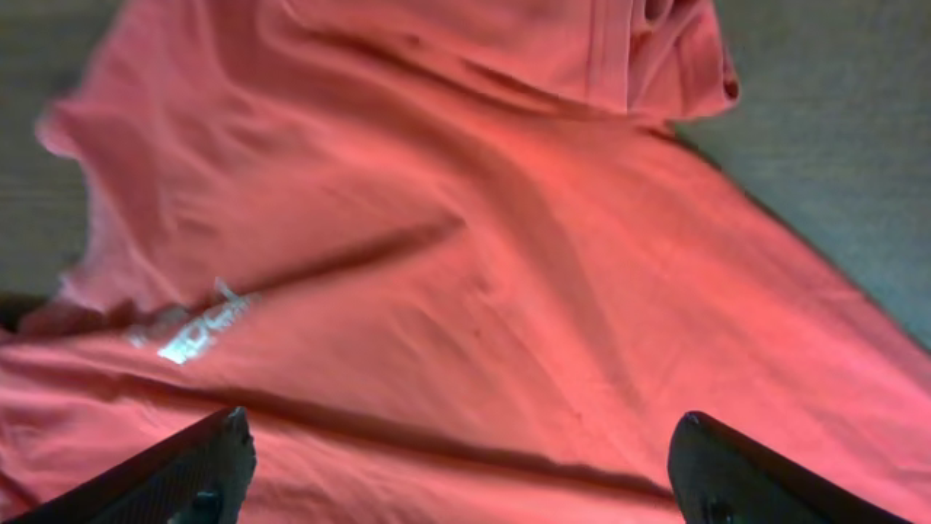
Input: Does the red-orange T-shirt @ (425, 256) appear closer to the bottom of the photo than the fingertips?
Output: No.
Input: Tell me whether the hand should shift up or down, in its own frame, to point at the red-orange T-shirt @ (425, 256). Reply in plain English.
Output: It's down in the gripper's frame.
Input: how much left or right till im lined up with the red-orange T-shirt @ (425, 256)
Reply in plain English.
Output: 2.0cm left, approximately.
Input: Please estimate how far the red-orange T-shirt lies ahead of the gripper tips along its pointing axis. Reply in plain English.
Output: Looks like 15.5cm.
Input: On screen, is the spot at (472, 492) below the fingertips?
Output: Yes.
